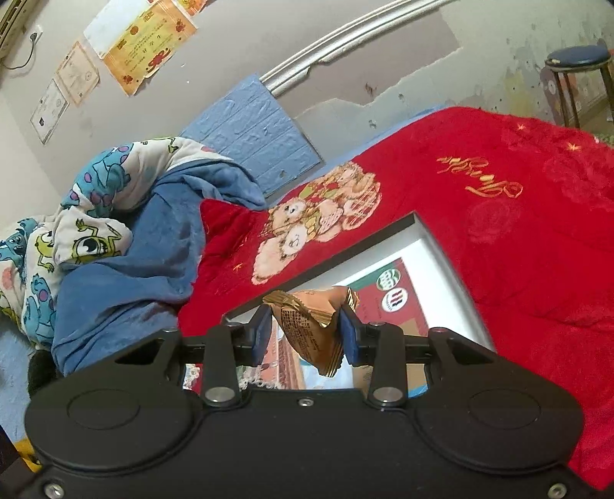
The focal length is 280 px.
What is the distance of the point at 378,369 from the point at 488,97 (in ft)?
3.934

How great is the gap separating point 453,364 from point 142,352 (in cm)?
9.0

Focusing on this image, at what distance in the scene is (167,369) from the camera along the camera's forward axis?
6.3 centimetres

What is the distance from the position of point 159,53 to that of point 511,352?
3.982ft

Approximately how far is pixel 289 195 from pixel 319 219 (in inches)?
7.89

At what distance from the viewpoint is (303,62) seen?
2.714 feet

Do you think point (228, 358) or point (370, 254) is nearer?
point (228, 358)

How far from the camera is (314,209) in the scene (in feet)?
1.961

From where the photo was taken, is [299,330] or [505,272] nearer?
[299,330]

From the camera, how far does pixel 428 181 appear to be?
415 millimetres

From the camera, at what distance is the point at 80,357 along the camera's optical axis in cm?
43.4

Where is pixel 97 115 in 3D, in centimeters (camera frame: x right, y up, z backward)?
(-86.8, 52.5, -87.4)

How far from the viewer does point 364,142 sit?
0.951 metres

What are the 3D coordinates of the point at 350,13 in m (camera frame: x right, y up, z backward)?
(0.154, 0.774, -0.736)

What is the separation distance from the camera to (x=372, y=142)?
31.56 inches

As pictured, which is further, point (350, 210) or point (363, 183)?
point (363, 183)

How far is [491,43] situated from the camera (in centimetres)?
72.9

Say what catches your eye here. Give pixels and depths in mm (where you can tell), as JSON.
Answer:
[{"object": "stool", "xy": [578, 65]}, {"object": "brown-gold snack packet", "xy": [311, 326], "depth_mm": 129}]
